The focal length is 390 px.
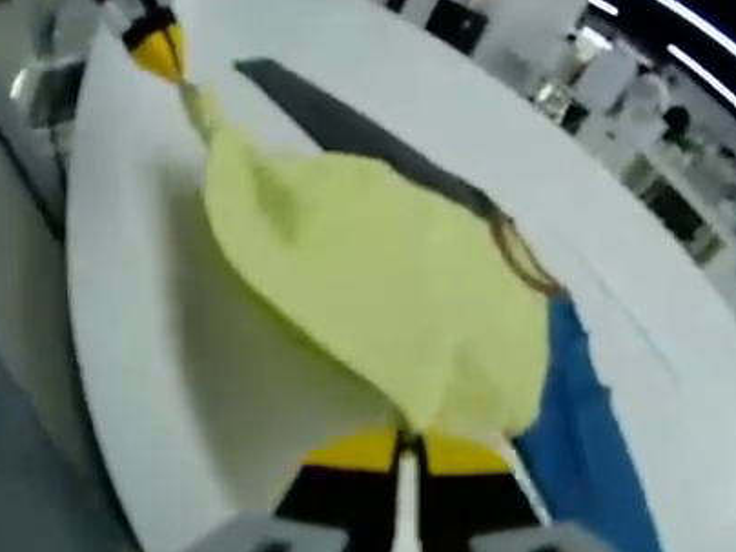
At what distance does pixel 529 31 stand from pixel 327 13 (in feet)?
6.834

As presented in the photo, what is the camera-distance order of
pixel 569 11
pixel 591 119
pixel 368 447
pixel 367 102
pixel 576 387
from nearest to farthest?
pixel 368 447
pixel 576 387
pixel 367 102
pixel 591 119
pixel 569 11

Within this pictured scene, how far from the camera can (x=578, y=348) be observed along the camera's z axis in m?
0.361

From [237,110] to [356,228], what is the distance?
0.239 metres

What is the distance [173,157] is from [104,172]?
75mm

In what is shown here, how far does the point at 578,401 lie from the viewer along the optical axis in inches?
12.32

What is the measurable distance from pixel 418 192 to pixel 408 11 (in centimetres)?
294.9

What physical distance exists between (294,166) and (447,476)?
35.3 cm

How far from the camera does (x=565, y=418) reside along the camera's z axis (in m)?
0.295

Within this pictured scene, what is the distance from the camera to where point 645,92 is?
9.112 feet

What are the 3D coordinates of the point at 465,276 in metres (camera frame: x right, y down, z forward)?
(0.097, 0.001, 0.372)

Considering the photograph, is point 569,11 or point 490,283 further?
point 569,11

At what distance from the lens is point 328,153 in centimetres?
42.9

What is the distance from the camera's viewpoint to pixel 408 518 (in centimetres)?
20.4

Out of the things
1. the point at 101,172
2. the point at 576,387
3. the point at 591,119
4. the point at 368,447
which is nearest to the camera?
the point at 368,447

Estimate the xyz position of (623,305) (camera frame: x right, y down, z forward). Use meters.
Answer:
(0.374, 0.049, 0.471)

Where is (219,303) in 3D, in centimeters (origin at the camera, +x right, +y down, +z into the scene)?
(-10.7, 2.1, 26.1)

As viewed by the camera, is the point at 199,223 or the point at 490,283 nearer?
the point at 199,223

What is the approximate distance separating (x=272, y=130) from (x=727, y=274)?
242.1 centimetres

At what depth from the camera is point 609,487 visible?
25.7cm

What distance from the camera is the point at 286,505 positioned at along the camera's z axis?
0.226 feet

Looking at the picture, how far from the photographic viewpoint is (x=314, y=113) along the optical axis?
493mm

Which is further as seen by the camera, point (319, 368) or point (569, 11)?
point (569, 11)
